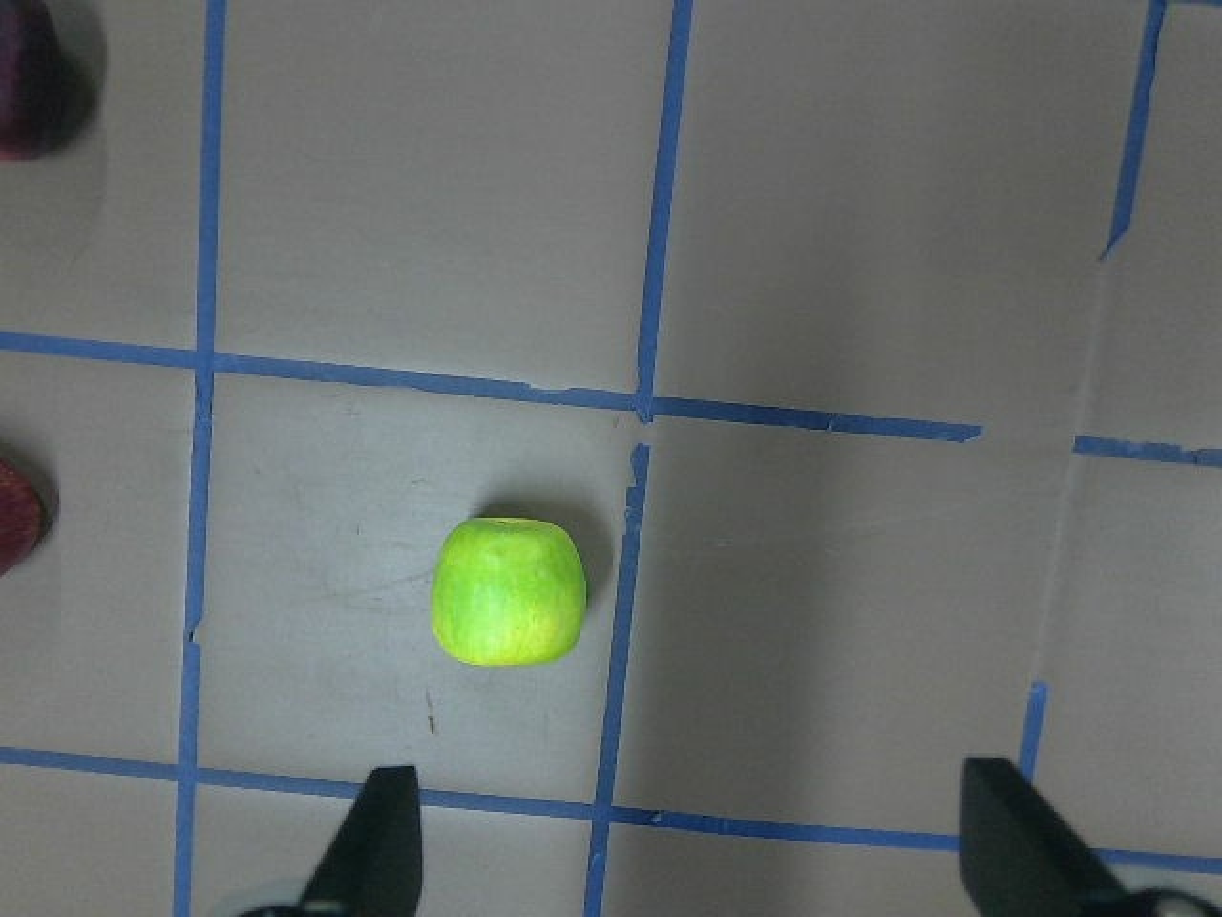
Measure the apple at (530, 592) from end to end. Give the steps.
True size ≈ 7.6 cm
Endpoints: (432, 592), (585, 592)
Apparent size = 585 − 432 = 153 px
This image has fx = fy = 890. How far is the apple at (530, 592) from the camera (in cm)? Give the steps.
Distance from the camera = focal length × true size / apparent size = 890 × 7.6 / 153 = 44.2 cm
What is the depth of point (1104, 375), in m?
0.480
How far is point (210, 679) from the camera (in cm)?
50.3
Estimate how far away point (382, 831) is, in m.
0.125
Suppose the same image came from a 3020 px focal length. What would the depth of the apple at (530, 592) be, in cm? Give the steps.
Distance from the camera = focal length × true size / apparent size = 3020 × 7.6 / 153 = 150.0 cm
